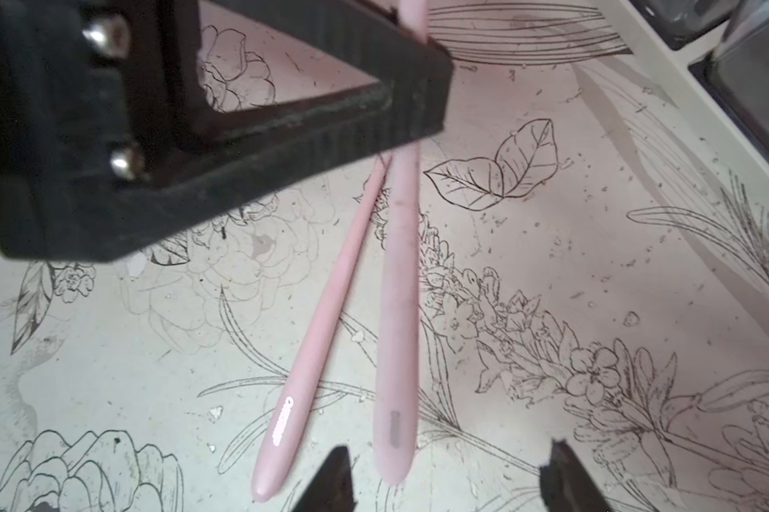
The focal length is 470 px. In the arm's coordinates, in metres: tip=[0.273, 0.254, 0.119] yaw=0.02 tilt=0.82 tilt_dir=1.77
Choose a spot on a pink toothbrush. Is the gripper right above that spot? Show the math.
Pink toothbrush: pixel (302, 381)
Where the gripper would land: (500, 428)
Offset right in the image ≈ -0.087 m
Offset up in the image ≈ 0.017 m
Image right, in the arm's axes = (cos(yaw), sin(yaw)) = (cos(0.02), sin(0.02)) = (1.000, 0.020)
Image up, in the arm's axes = (-sin(yaw), cos(yaw)) = (-0.020, 1.000)
Move = offset right × image right + offset up × image up = -0.087 × (1.000, 0.020) + 0.017 × (-0.020, 1.000) = (-0.087, 0.015) m
New position = tip + move = (0.273, 0.254) + (-0.087, 0.015) = (0.186, 0.269) m
Distance to move = √((-0.087)² + 0.015²) = 0.088 m
Lined up (within 0.02 m)? 0.088 ≥ 0.02, so no
